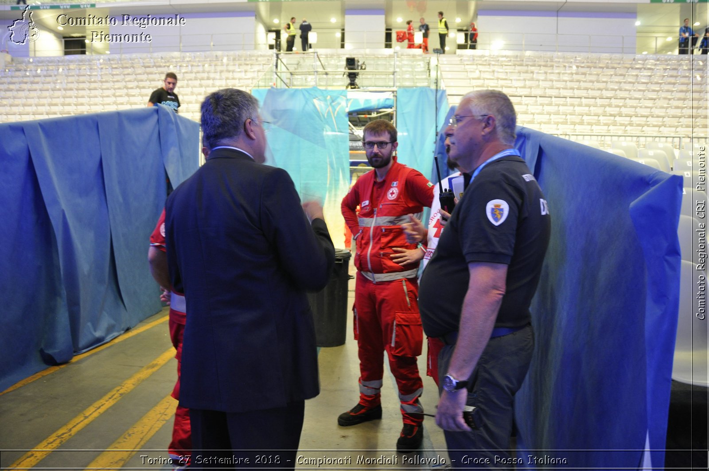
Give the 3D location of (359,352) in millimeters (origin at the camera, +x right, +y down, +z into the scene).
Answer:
(37, 857, 3838)

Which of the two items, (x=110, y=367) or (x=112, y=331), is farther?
(x=112, y=331)

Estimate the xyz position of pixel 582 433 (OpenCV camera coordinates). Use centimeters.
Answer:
(89, 77, 203)

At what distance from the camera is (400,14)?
27750 millimetres

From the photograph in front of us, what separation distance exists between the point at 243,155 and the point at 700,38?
2779 centimetres

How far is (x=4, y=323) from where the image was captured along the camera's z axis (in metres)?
4.29

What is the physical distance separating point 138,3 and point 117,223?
78.2 feet

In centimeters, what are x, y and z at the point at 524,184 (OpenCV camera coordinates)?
(62, -19, 190)

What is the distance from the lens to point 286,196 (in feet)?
5.91

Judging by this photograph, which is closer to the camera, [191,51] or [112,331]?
[112,331]

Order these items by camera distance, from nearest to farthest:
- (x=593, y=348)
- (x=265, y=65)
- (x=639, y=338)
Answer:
(x=639, y=338) → (x=593, y=348) → (x=265, y=65)

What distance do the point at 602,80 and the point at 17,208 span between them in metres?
20.0

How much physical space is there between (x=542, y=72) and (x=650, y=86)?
3797 millimetres

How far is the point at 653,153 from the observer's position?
10094 millimetres

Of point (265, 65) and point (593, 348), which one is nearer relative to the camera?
point (593, 348)

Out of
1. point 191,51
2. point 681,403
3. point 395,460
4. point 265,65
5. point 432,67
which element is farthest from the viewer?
point 191,51

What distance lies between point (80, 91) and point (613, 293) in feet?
72.1

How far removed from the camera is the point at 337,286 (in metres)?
5.50

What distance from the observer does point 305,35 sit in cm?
2394

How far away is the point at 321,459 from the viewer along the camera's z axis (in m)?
3.21

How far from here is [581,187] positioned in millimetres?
2314

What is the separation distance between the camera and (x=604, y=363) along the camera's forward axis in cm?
188

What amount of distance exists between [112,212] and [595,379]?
536 cm
